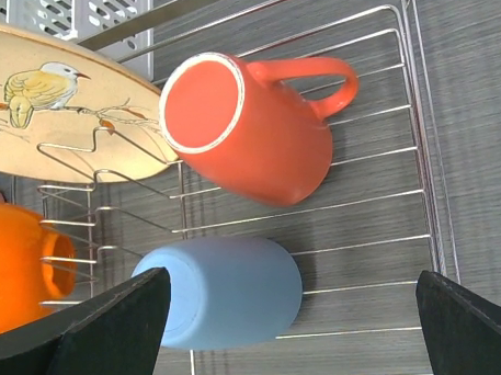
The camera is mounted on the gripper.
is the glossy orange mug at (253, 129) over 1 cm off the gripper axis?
Yep.
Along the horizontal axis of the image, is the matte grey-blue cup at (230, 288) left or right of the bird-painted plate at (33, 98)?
Right.
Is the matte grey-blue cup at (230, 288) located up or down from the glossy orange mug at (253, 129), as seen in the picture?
Down.
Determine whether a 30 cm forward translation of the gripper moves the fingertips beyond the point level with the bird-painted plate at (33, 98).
Yep.
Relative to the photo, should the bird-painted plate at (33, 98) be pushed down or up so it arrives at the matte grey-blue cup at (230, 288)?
Down.
